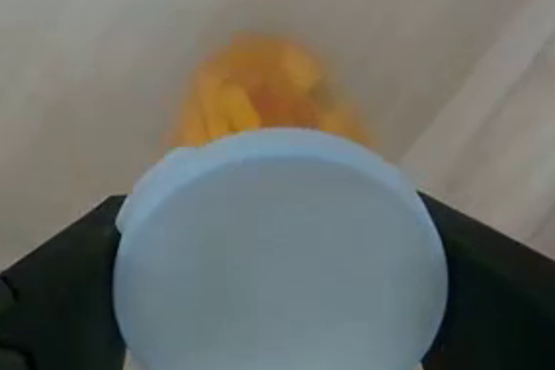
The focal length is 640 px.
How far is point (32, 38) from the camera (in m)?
0.148
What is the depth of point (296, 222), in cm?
7.9
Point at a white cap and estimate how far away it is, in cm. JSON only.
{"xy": [280, 280], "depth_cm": 8.2}
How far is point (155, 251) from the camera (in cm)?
8.1
